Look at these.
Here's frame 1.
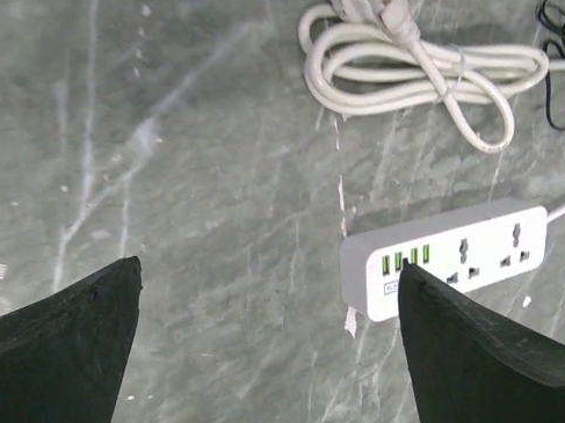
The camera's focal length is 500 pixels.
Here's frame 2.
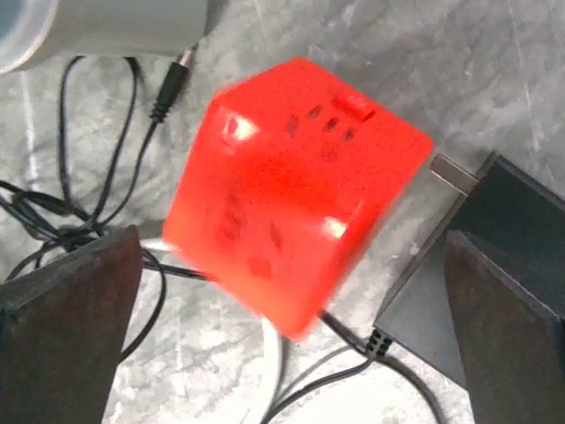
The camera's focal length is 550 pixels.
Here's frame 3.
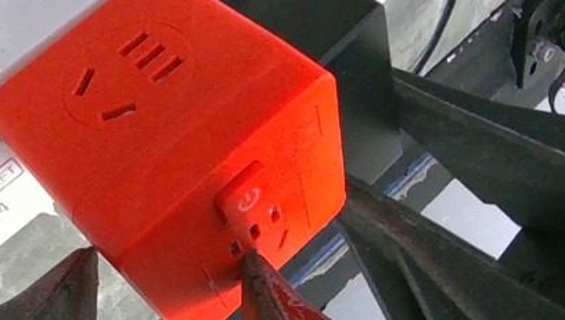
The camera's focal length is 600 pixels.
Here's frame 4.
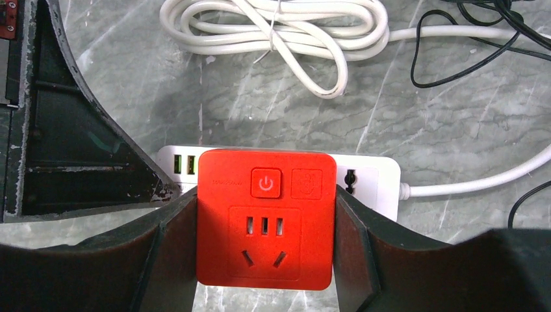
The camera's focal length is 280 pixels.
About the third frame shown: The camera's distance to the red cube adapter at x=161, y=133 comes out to 0.120 m.
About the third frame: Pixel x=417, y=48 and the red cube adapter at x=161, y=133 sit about 0.235 m from each other.
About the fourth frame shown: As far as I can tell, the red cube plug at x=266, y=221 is 0.118 m from the camera.
